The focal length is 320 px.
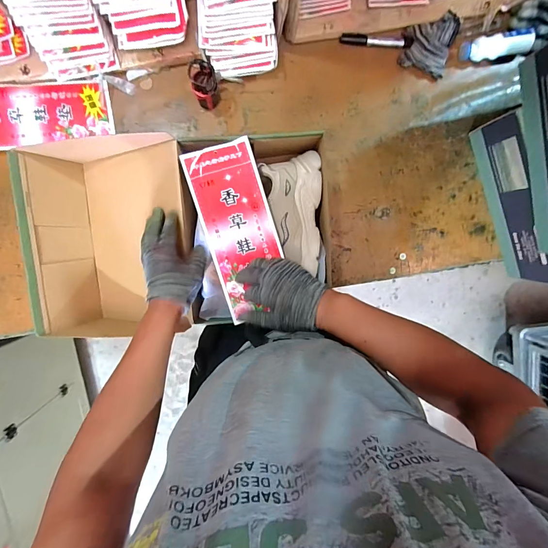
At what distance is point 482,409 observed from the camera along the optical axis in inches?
13.13

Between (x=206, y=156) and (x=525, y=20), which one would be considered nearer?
(x=206, y=156)

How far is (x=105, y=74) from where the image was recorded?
603 mm

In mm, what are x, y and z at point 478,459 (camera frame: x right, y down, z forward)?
(159, 144, 248)

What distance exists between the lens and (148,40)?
57.8cm

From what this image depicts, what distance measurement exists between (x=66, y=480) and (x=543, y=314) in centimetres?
189.7

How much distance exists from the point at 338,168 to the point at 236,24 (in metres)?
0.32

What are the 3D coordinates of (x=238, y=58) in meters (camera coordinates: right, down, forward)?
(-0.066, -0.405, 0.600)

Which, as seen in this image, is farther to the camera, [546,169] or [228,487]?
[546,169]

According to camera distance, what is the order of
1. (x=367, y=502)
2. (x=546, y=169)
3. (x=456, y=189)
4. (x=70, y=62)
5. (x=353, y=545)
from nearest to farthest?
(x=353, y=545)
(x=367, y=502)
(x=546, y=169)
(x=70, y=62)
(x=456, y=189)

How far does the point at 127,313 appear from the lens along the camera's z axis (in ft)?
2.31

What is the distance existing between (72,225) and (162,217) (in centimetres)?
22.9

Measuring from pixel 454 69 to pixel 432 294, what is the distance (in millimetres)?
1061

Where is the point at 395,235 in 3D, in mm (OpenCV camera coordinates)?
(265, -84, 694)

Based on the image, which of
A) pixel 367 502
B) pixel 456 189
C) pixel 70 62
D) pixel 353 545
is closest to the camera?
pixel 353 545

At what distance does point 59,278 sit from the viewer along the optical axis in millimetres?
608

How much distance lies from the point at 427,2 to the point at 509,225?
473 mm

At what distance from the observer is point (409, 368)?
1.284 ft

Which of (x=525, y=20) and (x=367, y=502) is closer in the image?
(x=367, y=502)

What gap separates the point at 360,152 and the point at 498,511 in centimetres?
62.2

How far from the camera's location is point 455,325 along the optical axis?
4.994 feet

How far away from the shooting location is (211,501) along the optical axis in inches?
8.84

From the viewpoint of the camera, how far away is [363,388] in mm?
361
